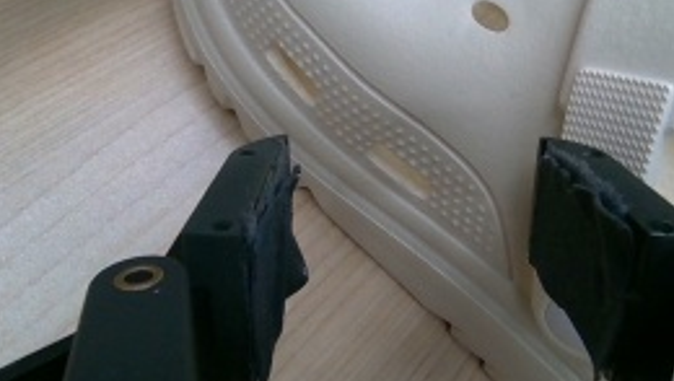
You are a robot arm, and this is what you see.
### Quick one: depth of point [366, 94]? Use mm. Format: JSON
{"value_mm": 128}

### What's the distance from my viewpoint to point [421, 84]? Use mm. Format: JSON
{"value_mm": 122}

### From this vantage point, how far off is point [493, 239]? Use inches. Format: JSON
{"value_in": 4.6}

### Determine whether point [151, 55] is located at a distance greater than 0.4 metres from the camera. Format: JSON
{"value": false}

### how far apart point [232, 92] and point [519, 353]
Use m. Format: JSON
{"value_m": 0.102}

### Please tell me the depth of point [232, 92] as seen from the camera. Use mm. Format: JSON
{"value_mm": 151}

